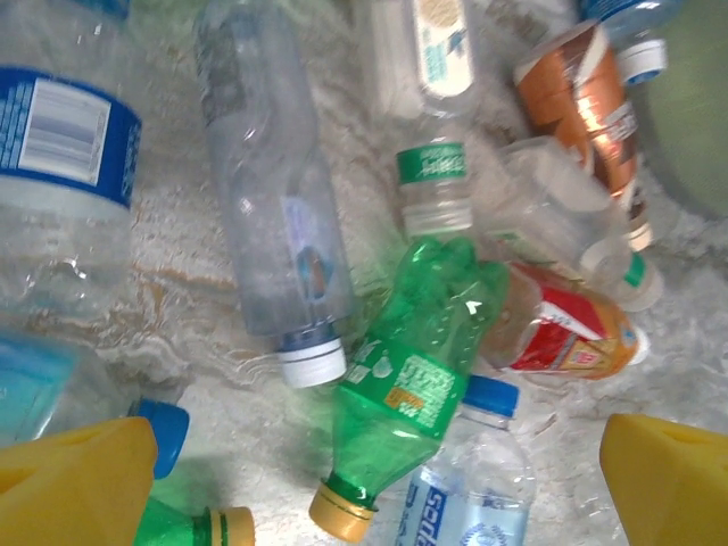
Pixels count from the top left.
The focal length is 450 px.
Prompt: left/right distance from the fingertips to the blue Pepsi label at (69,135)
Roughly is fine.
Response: For the blue Pepsi label at (69,135): 11cm left.

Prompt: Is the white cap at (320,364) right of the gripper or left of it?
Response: Left for the white cap at (320,364).

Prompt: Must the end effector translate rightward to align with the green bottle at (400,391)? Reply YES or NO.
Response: YES

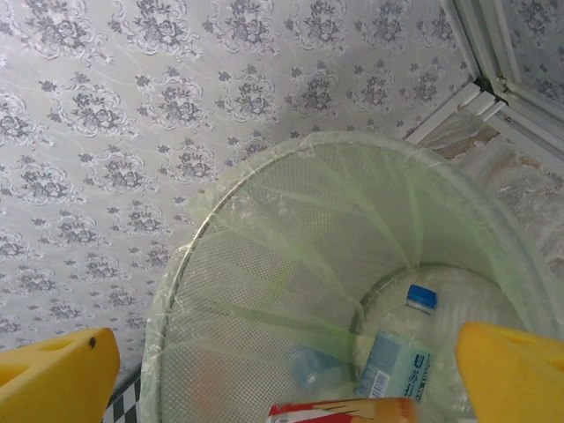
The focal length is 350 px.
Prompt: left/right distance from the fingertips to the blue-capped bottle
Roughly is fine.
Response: For the blue-capped bottle: 12cm right.

